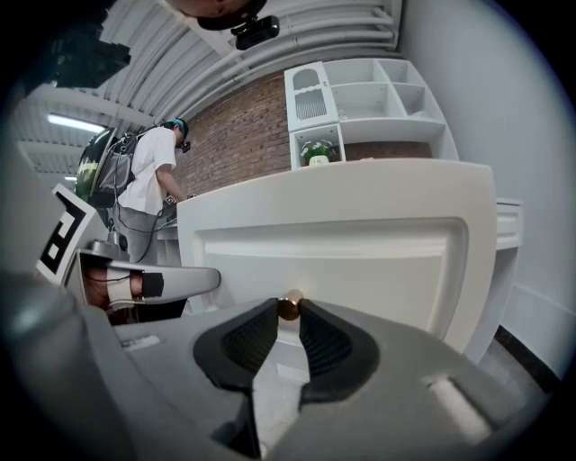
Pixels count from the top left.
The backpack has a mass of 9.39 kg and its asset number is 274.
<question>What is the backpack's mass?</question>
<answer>9.39 kg</answer>
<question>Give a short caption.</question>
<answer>A gripper grasps the knob on a pale furniture front while a person wearing a backpack stands nearby.</answer>
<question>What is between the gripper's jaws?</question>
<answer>A small round knob</answer>
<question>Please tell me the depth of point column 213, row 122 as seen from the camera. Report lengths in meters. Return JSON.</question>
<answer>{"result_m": 1.327}</answer>
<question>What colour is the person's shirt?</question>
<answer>The person's shirt is white.</answer>
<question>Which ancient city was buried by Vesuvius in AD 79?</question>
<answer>Pompeii</answer>
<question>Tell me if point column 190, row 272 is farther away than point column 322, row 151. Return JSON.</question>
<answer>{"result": false}</answer>
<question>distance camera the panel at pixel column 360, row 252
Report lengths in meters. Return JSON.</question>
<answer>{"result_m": 0.100}</answer>
